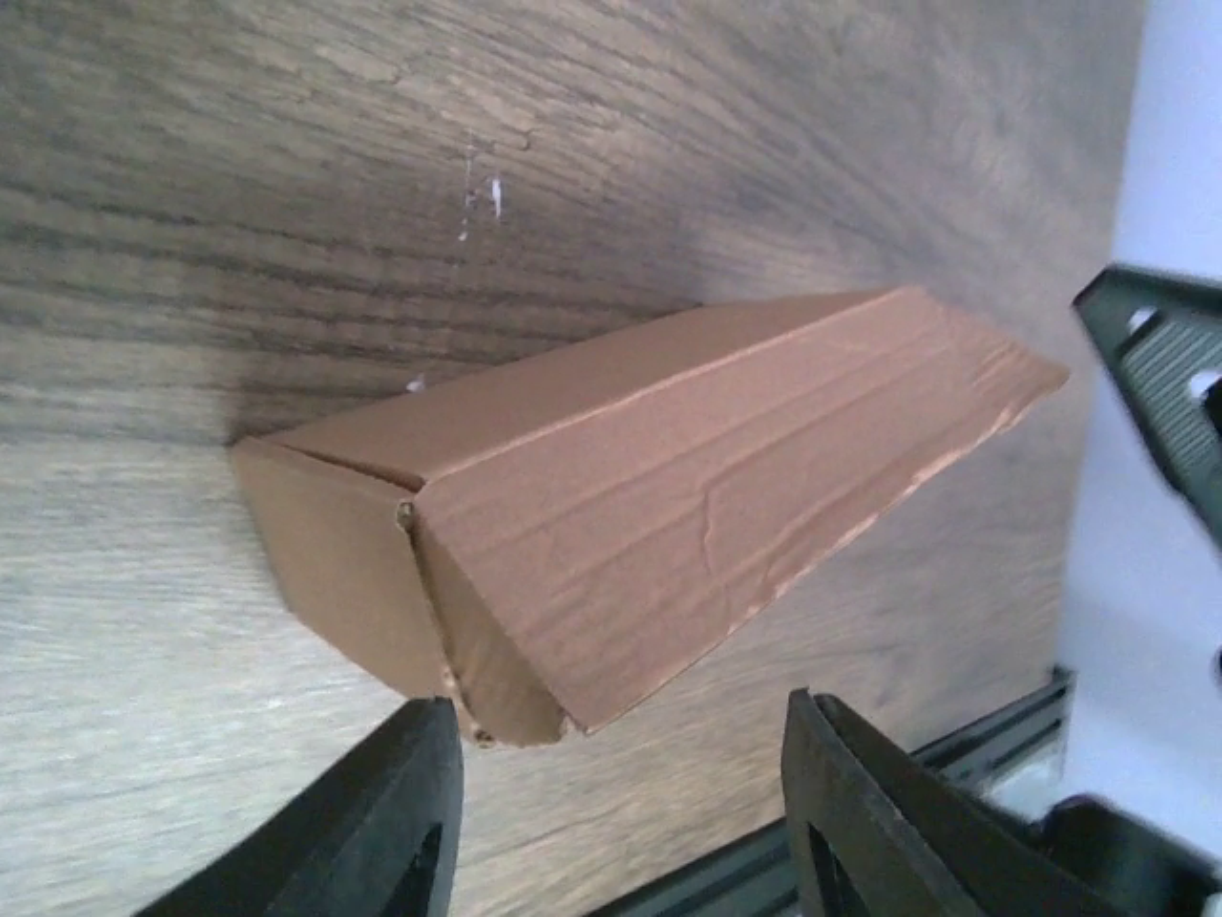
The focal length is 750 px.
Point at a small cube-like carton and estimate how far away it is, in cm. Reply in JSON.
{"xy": [524, 539], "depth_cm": 12.5}
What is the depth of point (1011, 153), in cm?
47.8
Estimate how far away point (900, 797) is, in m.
0.06
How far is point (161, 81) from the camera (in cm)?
16.8
